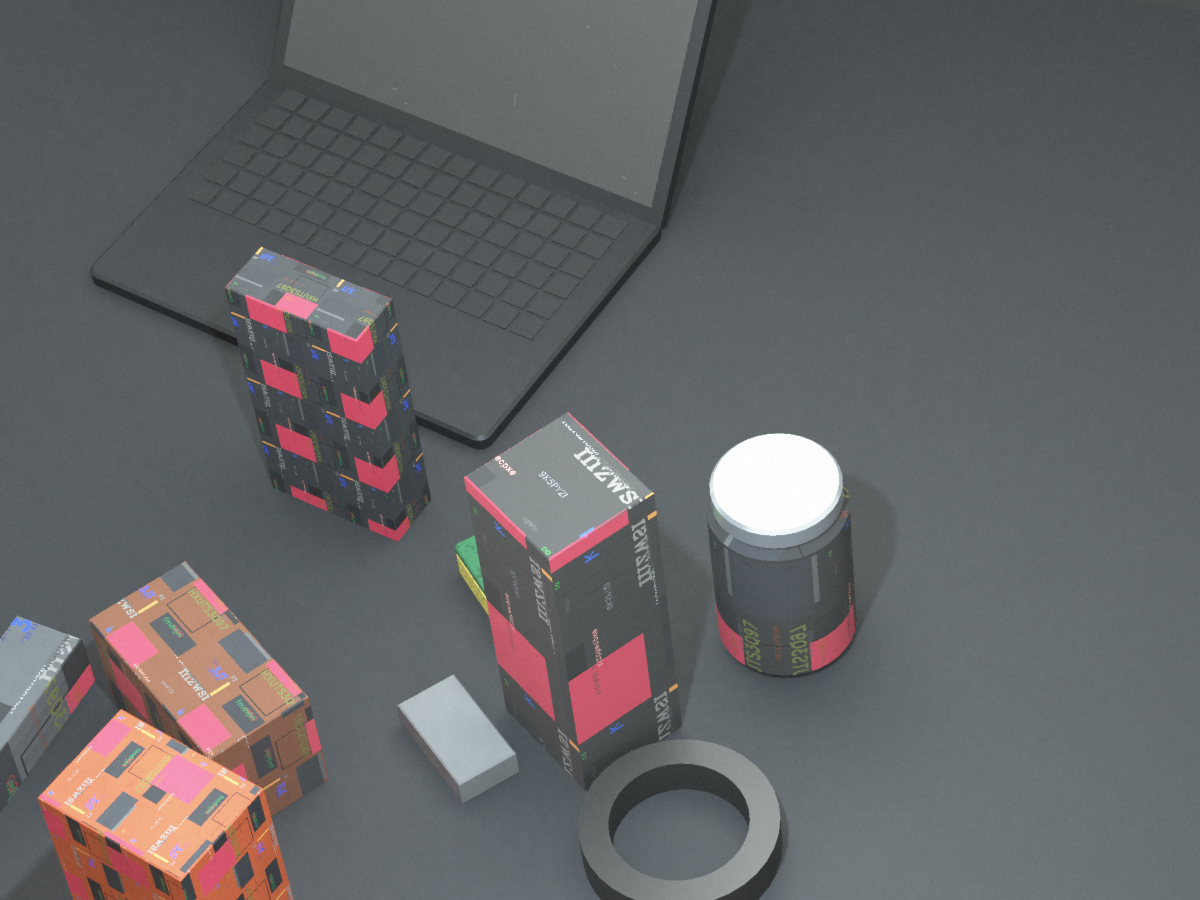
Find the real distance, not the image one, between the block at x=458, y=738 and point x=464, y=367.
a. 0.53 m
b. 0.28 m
b
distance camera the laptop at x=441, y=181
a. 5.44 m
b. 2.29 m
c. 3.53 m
b
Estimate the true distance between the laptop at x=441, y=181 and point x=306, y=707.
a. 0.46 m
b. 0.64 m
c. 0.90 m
a
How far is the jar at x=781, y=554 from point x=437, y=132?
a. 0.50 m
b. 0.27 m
a
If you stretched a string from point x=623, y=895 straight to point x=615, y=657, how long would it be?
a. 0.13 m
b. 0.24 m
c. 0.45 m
a
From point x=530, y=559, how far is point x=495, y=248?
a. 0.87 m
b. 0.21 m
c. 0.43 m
c
